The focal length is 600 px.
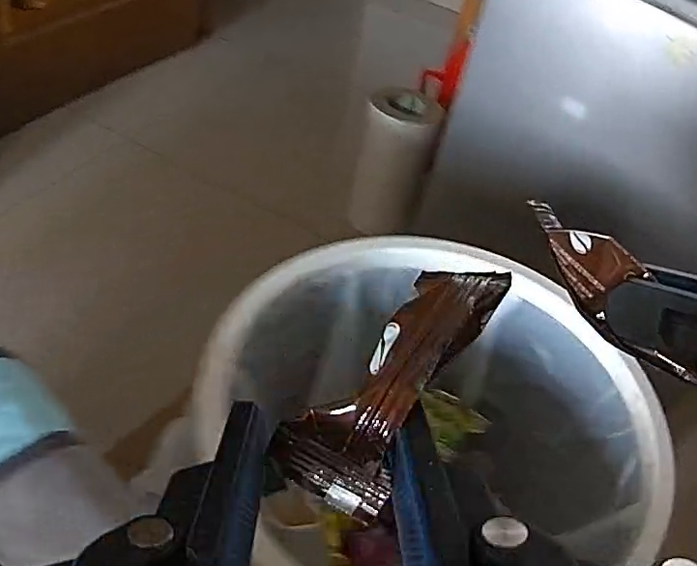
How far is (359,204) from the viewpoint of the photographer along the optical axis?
1058mm

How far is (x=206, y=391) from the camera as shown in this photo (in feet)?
0.83

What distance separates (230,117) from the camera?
1.32 meters

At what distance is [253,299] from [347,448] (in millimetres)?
193

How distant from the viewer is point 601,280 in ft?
0.55

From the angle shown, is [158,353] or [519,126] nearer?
[519,126]

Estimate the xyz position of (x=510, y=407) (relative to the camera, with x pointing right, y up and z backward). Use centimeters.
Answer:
(11.1, -8.5, -39.1)

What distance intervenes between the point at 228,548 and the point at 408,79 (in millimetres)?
1705

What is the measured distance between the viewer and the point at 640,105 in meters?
0.58

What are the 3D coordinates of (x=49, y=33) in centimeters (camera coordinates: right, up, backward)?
(-64.0, 53.7, -108.5)

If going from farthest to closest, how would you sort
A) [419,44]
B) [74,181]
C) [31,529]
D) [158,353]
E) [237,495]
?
[419,44] → [74,181] → [158,353] → [31,529] → [237,495]

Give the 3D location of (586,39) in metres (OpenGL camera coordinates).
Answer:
(0.265, 0.266, -0.579)

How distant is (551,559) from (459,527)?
0.59 inches

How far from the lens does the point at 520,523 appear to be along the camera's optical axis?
0.263ft

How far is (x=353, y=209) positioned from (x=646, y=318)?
0.94 meters

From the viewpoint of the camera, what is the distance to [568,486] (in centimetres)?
33.8

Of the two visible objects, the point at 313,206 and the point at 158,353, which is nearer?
the point at 158,353

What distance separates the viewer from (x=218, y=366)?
0.870ft

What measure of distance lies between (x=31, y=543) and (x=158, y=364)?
0.69 metres

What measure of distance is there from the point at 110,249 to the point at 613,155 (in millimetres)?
789

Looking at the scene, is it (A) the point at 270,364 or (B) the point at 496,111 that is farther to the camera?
(B) the point at 496,111

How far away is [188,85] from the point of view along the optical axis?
1.40 meters

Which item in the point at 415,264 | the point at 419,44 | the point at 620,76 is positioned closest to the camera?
the point at 415,264
